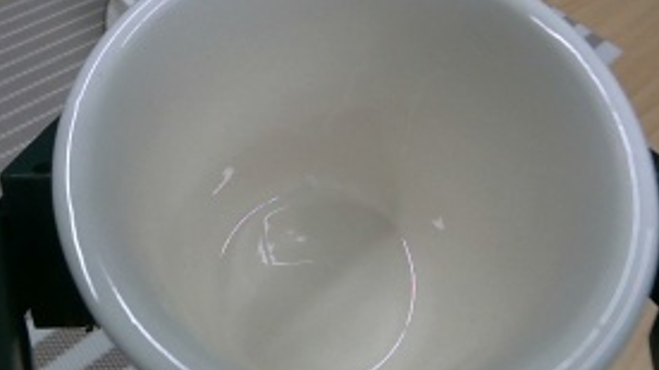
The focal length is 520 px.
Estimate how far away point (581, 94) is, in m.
0.077
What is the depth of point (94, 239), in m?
0.064
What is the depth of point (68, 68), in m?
0.327
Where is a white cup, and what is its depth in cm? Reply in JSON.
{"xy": [356, 177], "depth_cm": 11.3}
